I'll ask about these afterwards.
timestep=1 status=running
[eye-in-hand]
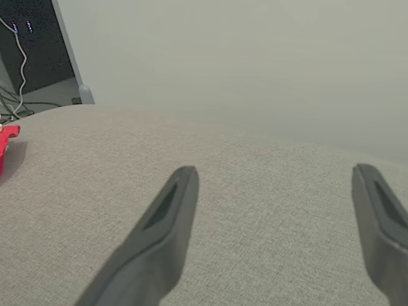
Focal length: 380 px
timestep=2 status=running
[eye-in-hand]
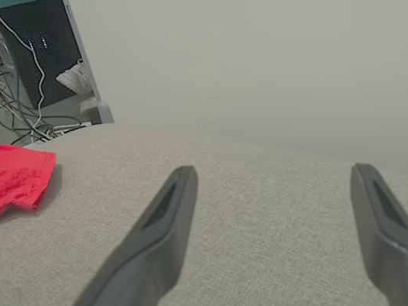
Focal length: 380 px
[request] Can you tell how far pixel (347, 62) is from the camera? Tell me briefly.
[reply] About 64.2 cm.
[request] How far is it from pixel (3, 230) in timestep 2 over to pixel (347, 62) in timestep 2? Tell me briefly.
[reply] They're about 55.6 cm apart.
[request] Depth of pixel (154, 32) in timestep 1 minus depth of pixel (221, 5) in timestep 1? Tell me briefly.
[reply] It's 14.1 cm farther away.
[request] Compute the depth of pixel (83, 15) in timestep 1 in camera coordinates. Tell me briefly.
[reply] 97.7 cm, roughly.
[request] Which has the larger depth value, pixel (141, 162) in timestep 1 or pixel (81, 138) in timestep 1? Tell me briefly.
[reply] Pixel (81, 138) in timestep 1, I'd say.
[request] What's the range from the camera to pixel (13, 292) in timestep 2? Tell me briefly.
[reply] Close to 34.4 cm.
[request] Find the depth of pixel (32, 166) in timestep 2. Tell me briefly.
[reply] About 47.3 cm from the camera.
